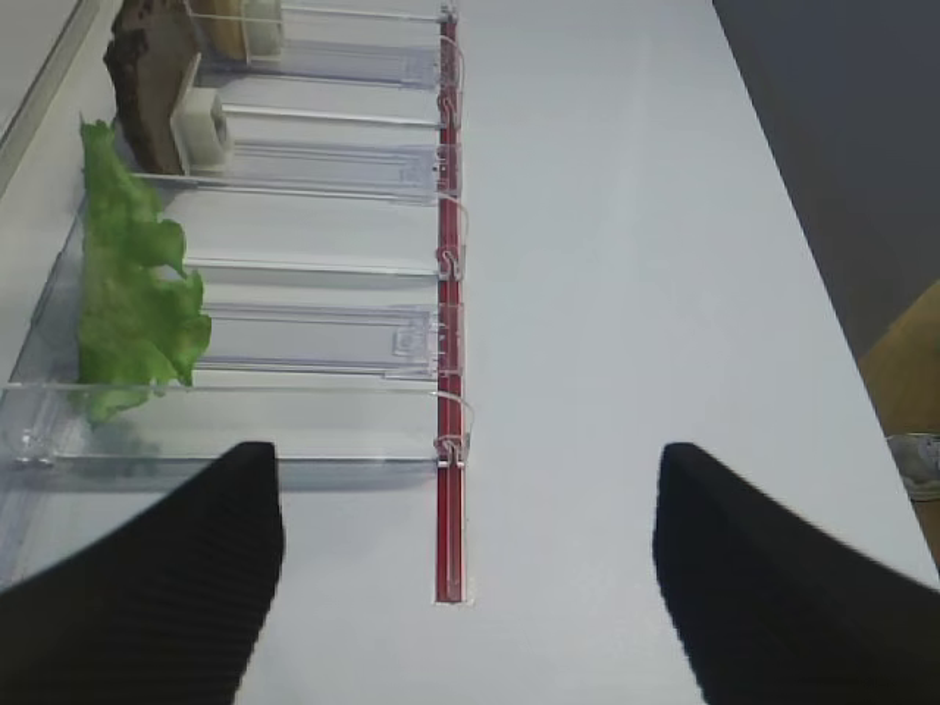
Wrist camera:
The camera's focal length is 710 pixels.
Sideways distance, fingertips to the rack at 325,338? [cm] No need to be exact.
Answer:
Maybe 7 centimeters to the left.
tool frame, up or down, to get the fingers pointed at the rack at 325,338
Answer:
Go down.
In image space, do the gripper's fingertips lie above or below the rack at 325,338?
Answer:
In the frame, the gripper's fingertips are below the rack at 325,338.
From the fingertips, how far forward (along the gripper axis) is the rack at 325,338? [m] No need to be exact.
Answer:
0.21 meters from the fingertips.
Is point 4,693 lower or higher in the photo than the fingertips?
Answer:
In the photo, point 4,693 appears lower than the fingertips.
